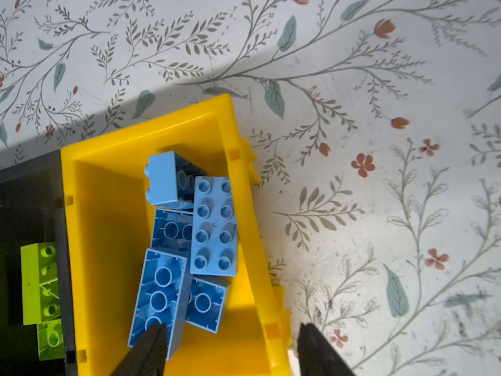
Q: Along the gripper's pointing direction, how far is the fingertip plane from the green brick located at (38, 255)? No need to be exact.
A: Approx. 4 inches.
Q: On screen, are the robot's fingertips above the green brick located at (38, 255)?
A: No.
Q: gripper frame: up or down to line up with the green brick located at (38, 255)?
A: Down.
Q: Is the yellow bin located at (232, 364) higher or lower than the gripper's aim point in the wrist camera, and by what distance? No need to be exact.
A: Down by 3 inches.
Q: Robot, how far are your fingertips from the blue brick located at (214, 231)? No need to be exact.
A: Approx. 3 inches.
